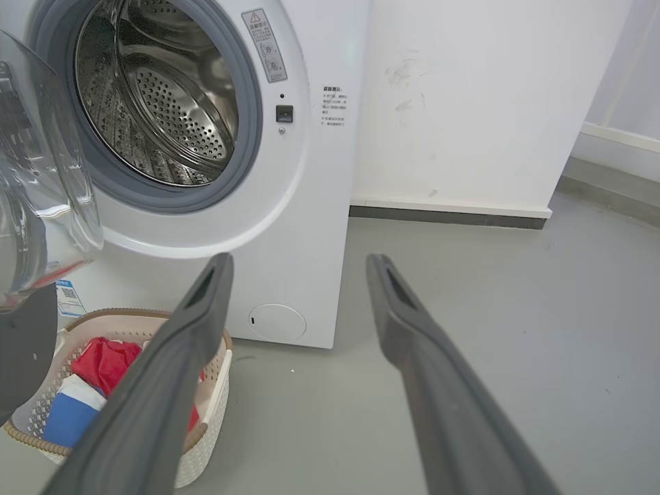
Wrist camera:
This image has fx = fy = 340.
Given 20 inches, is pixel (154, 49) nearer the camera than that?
No.
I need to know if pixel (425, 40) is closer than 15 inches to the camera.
No.
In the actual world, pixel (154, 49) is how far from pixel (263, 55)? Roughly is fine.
Around 19 inches.
